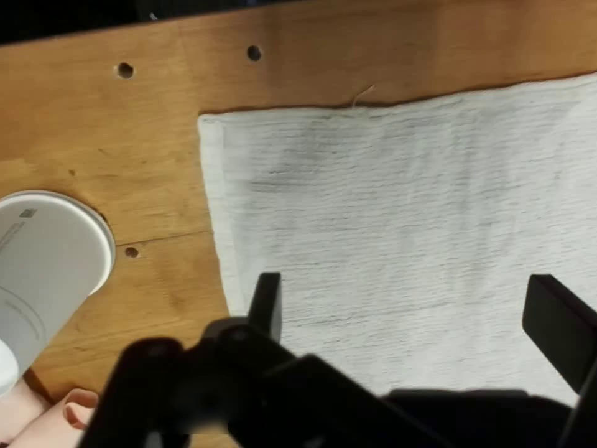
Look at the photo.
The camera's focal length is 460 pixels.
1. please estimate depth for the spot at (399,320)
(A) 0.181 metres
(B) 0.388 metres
B
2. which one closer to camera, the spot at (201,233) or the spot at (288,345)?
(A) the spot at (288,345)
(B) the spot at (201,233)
B
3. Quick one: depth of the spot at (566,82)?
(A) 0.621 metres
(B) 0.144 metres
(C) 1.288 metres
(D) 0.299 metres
D
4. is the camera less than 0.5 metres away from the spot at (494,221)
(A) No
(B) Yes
B
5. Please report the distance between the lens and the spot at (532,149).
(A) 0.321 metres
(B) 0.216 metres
A
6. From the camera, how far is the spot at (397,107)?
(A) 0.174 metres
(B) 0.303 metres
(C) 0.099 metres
B
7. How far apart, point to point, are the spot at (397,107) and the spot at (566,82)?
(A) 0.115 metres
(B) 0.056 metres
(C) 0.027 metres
A
